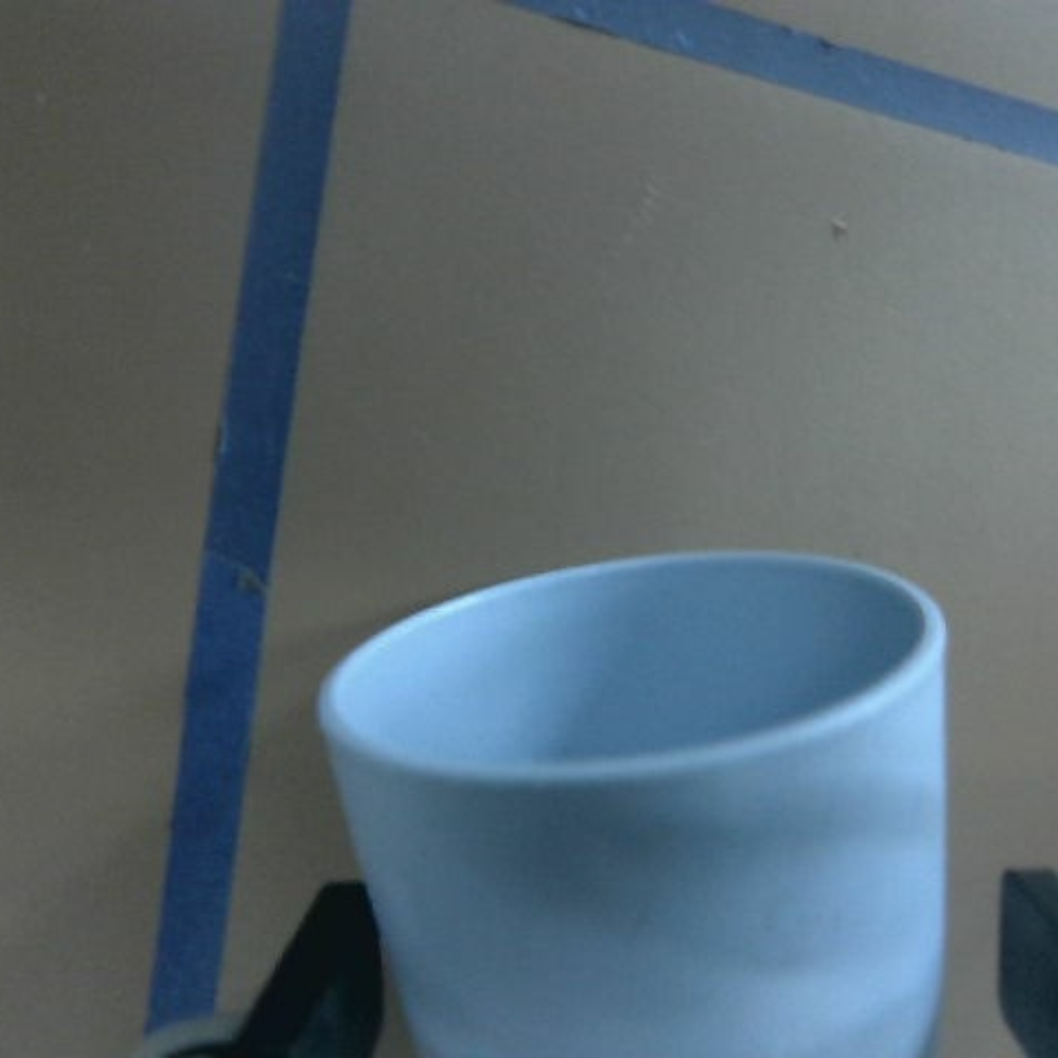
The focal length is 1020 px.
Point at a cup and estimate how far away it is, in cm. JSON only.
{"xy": [642, 783], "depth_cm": 12.4}
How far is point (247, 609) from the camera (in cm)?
15.7
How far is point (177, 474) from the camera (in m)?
0.15
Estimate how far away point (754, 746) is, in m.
0.13
